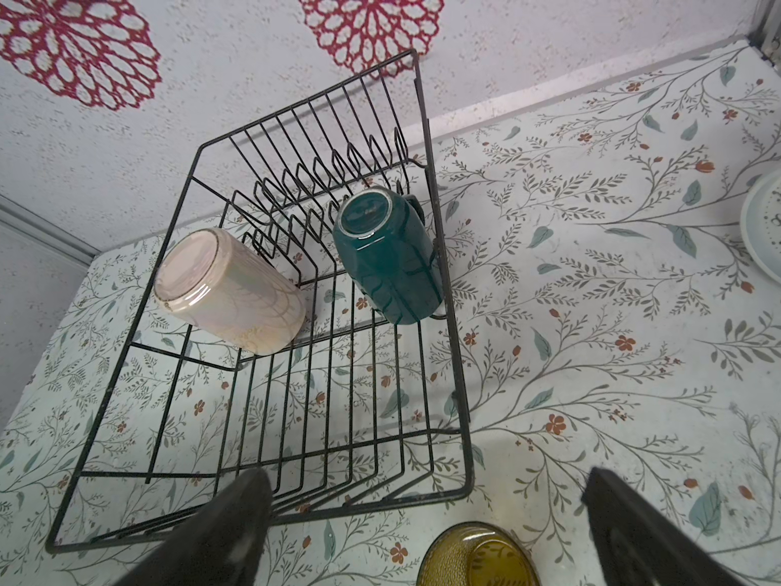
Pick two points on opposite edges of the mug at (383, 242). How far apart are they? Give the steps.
True span ≈ 12.8 cm
Edge pixels: (366, 189), (409, 323)
Span in the image = √((409 - 366)² + (323 - 189)²) = 141 px
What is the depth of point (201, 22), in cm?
40.9
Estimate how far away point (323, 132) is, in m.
0.477
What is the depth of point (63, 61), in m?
0.433
